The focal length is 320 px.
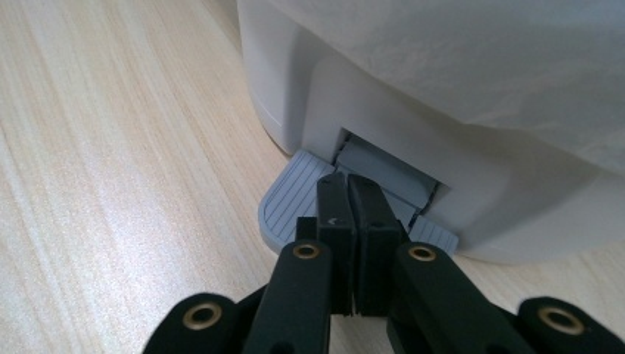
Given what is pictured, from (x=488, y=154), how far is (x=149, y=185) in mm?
115

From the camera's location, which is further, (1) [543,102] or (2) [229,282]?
(2) [229,282]

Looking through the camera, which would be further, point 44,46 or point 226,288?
point 44,46

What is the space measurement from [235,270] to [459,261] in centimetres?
8.4

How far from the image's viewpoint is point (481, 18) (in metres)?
0.036

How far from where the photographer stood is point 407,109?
8.5 cm

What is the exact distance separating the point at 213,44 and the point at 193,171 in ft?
0.248

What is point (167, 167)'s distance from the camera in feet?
0.417

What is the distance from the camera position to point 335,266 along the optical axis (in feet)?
0.240

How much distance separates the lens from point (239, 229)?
4.66 inches

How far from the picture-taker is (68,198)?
0.379ft

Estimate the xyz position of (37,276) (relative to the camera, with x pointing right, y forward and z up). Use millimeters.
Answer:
(-88, 102, -32)

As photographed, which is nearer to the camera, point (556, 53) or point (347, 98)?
point (556, 53)

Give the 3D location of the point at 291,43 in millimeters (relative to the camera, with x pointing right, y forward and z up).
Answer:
(-5, 81, 34)

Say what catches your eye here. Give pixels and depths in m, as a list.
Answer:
- bin [295, 81]: 0.094 m

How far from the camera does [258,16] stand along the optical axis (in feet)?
0.275

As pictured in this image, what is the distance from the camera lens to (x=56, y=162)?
12.2cm

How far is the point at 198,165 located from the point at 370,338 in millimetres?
90
